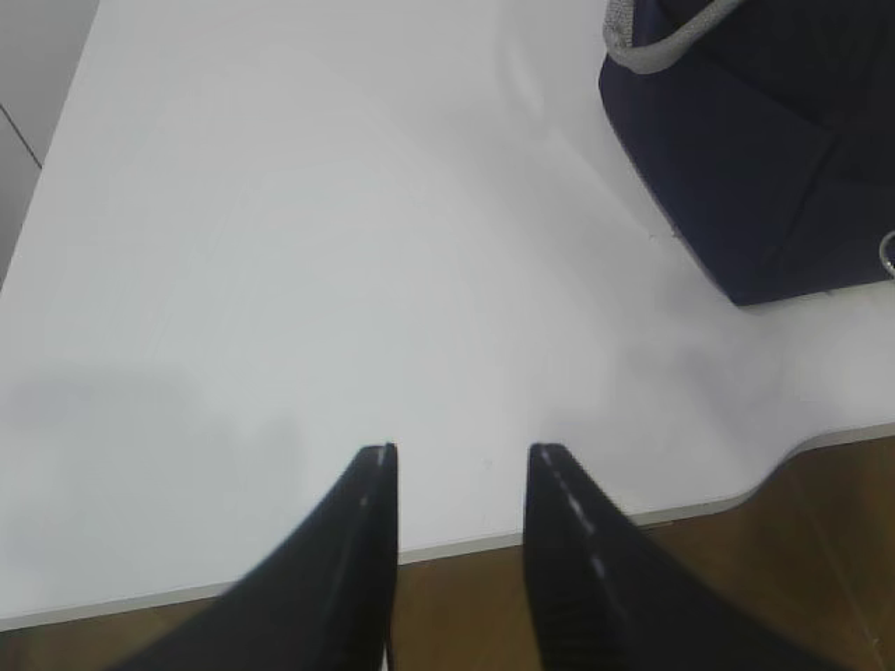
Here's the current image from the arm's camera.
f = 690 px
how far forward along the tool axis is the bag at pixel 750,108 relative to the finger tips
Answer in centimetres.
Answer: 25.3 centimetres
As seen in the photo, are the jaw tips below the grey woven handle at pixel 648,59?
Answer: yes
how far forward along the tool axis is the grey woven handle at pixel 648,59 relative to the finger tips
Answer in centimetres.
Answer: 29.0 centimetres
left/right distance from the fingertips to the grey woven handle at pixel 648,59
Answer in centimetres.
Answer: 10.2 centimetres to the right
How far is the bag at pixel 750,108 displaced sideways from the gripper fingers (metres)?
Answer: 0.144 metres to the right
